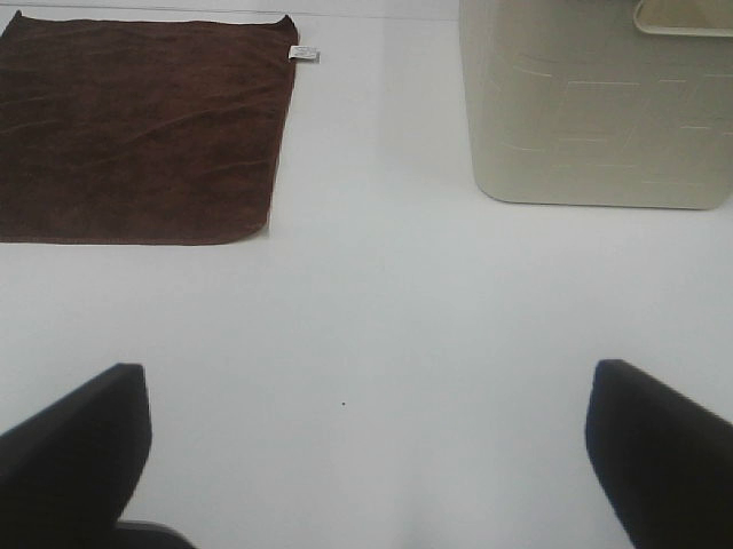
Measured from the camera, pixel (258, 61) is 24.8 inches away.
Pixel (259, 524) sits 13.1 inches from the camera.
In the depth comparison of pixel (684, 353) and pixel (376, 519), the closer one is pixel (376, 519).
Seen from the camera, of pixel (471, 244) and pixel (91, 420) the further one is pixel (471, 244).
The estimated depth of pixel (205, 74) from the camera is 24.1 inches.
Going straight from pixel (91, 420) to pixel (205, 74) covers 22.6 inches.
